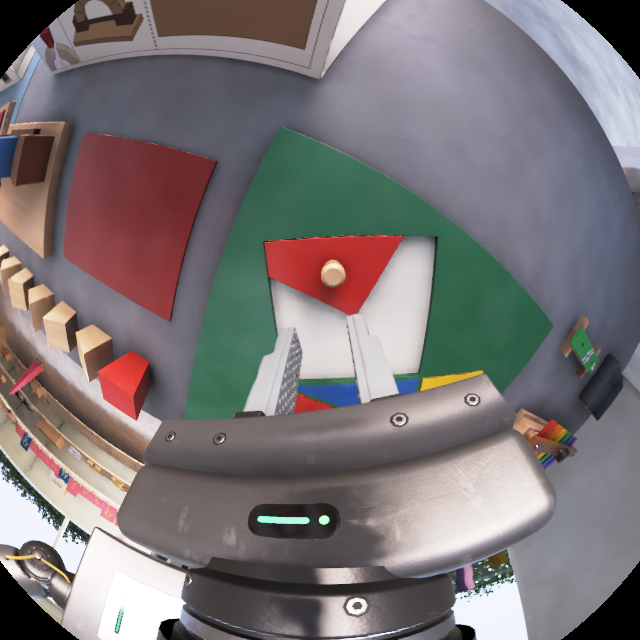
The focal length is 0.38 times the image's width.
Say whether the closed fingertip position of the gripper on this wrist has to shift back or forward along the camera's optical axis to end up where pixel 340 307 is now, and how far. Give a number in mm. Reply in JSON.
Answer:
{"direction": "forward", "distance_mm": 21}

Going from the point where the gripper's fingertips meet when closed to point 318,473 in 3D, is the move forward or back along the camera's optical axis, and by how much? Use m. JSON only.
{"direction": "back", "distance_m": 0.105}

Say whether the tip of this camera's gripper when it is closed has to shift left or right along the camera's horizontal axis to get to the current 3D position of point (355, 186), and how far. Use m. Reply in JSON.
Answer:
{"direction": "right", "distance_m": 0.020}

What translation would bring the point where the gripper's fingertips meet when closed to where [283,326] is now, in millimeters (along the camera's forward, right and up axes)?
(35, -31, 4)

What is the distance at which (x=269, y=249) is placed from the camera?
0.510 feet

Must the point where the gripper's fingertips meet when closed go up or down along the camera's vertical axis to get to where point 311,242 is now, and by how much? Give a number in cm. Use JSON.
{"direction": "up", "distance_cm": 6.0}

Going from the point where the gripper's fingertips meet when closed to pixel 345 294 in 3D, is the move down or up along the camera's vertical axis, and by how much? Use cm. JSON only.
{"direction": "up", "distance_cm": 2.7}

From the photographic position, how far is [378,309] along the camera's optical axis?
17.9 cm

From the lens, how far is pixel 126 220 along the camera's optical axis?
0.510ft

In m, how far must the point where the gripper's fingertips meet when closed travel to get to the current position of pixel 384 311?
0.057

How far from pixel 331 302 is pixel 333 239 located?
4.5cm

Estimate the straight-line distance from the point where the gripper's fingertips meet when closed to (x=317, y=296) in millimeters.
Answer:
31

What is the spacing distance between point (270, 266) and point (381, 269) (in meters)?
0.076

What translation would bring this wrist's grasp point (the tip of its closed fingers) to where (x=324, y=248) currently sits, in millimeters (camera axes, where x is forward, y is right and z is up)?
(2, 1, 57)

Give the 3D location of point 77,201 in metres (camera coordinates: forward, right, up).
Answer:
(0.140, -0.258, 0.126)

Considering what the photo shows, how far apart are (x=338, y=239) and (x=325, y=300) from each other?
0.145ft

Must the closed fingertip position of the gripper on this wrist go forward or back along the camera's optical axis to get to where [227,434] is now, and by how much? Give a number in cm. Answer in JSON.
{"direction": "back", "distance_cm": 9.1}

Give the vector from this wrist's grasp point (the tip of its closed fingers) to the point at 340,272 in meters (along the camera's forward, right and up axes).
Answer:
(-0.011, 0.010, 0.038)

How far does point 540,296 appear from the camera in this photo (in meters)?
0.179

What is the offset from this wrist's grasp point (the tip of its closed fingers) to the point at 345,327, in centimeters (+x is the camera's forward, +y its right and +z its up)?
(3.4, 1.7, 0.4)
